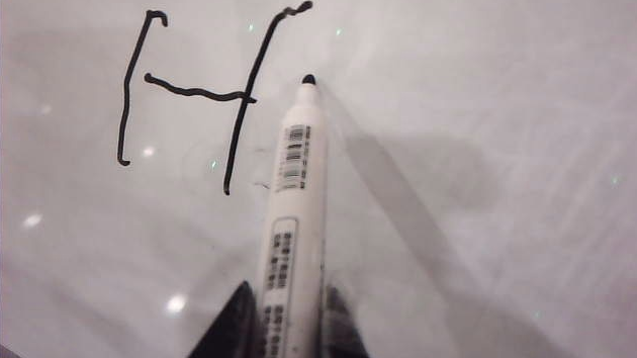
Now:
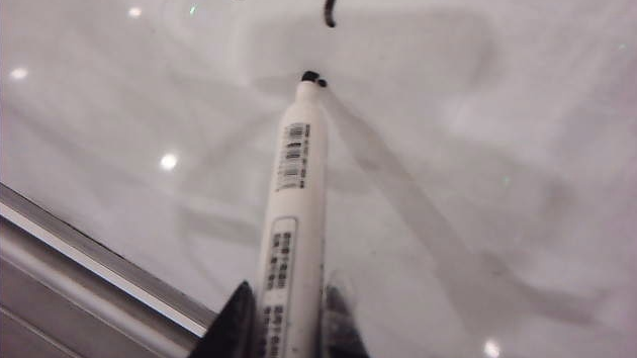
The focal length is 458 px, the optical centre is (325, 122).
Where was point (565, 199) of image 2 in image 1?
out of view
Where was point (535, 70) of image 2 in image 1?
[540, 282]
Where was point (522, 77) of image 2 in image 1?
[530, 288]
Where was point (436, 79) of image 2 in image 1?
[458, 288]
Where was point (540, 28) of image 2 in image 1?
[537, 251]
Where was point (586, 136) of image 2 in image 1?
[593, 335]
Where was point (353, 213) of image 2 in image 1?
out of view
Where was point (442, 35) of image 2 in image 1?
[459, 255]
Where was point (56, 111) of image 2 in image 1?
[115, 312]
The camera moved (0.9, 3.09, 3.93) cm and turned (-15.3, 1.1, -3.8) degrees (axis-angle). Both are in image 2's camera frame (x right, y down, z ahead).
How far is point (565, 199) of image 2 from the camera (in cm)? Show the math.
In image 1: out of view, so can't triangulate
Depth: about 15.1 cm
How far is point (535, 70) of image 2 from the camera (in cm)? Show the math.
In image 1: (540, 282)
Lens distortion: small
Corrected for the turn = (540, 282) rotated by (15.3, -1.1, 3.8) degrees = (511, 165)
Parallax in y = 165 - 70 = 95 px
Pixels from centre = 165 - 122 = 43 px
Depth = (focal length * move down - pixels from centre * move ahead) / parallax = (458 * 3.09 - 43 * 3.93) / 95 = (1415.22 - 168.99) / 95 = 1246.23 / 95 = 13.1 cm
